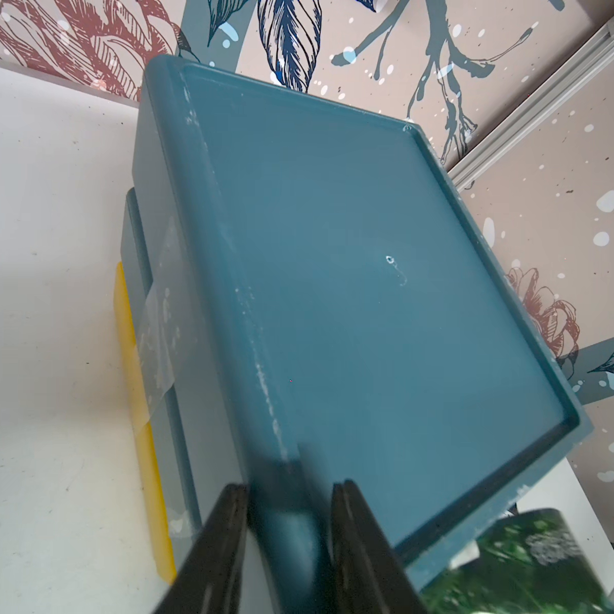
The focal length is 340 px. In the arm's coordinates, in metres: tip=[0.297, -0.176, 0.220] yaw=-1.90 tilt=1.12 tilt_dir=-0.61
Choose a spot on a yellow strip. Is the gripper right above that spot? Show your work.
Yellow strip: pixel (151, 502)
Where the gripper would land: (291, 495)
Offset right in the picture ≈ 0.000 m
Offset up in the picture ≈ 0.012 m (as if seen from straight overhead; perspective puts the point's pixel below the landing spot)
Picture right, in the arm's axes = (cos(yaw), sin(yaw)) = (cos(-1.90), sin(-1.90)) = (-0.323, -0.946)
Picture up, in the arm's axes = (-sin(yaw), cos(yaw)) = (0.946, -0.323)
Move = offset right * picture right + offset up * picture up = 0.000 * (-0.323, -0.946) + 0.012 * (0.946, -0.323) = (0.011, -0.004) m
Goal = tip + move = (0.297, -0.176) + (0.011, -0.004) = (0.308, -0.180) m
Length of the move = sqrt(0.011^2 + (-0.004)^2) = 0.012 m
Lined up (within 0.02 m)? 0.012 < 0.02, so yes
